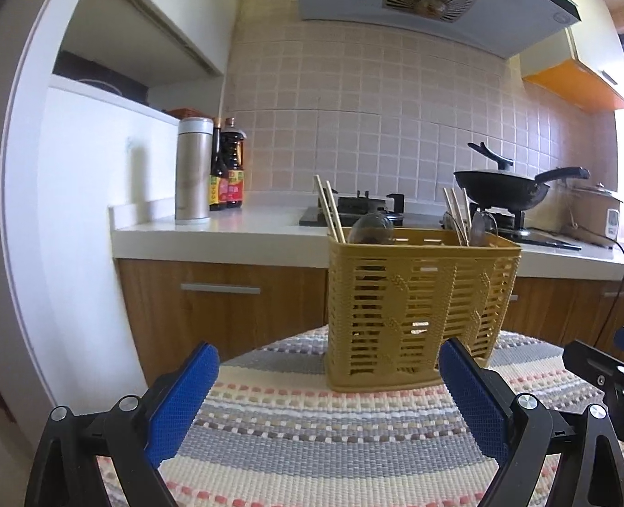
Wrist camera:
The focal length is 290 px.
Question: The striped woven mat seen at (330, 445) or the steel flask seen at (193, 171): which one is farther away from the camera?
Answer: the steel flask

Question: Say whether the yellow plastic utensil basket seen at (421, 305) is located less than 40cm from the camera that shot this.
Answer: yes

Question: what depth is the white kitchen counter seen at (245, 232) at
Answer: about 41.6cm

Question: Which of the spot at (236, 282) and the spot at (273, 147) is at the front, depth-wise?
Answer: the spot at (236, 282)

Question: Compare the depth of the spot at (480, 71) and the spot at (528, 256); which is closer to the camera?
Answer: the spot at (528, 256)

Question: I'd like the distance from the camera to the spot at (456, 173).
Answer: about 72.8cm

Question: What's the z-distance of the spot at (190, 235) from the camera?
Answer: about 42.0cm

